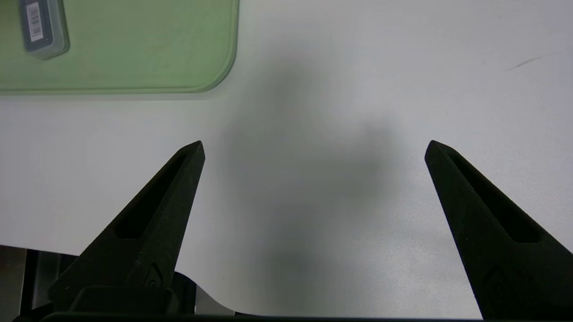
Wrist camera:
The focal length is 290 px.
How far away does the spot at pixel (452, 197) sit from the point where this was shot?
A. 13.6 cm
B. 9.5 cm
B.
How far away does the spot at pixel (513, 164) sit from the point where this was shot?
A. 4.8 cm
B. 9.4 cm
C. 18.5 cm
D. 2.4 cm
C.
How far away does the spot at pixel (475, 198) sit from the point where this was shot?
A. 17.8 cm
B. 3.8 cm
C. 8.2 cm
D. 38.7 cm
C.
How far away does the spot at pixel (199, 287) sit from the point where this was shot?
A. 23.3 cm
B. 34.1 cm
A.
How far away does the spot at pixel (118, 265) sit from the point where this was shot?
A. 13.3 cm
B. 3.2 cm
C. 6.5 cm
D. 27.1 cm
C.
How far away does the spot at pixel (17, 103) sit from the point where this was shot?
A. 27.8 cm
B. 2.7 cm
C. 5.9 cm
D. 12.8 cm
A.
